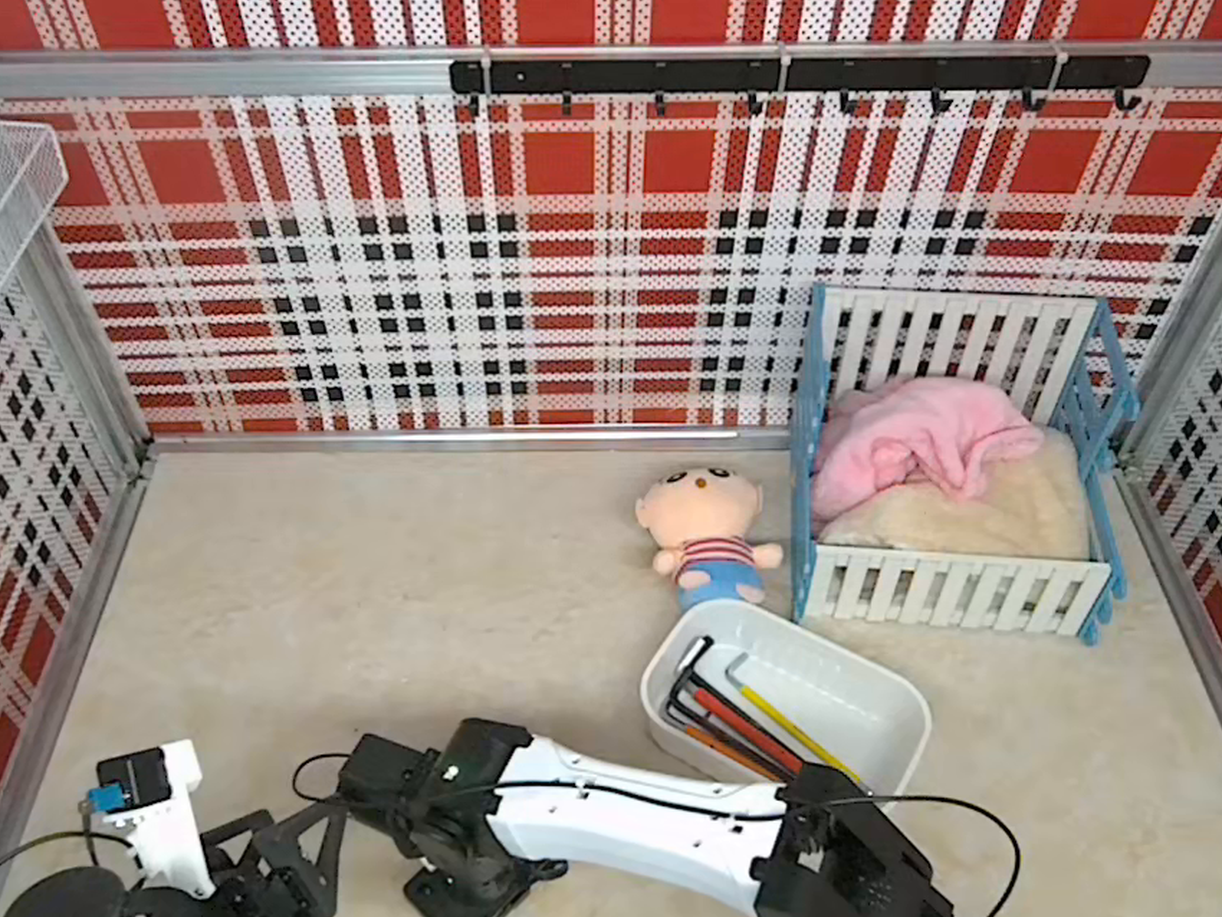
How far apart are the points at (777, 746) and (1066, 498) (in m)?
0.396
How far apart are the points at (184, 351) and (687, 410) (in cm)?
58.8
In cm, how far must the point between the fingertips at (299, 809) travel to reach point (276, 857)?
9.1
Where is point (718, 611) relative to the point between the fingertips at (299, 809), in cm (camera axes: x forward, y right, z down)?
30.5, 31.7, -11.2
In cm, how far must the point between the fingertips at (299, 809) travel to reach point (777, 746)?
45.5
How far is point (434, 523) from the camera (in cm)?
115.5
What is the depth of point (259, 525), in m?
1.159
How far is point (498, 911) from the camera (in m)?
0.794
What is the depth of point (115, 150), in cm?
98.9
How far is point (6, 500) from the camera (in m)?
1.033
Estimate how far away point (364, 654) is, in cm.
105.8
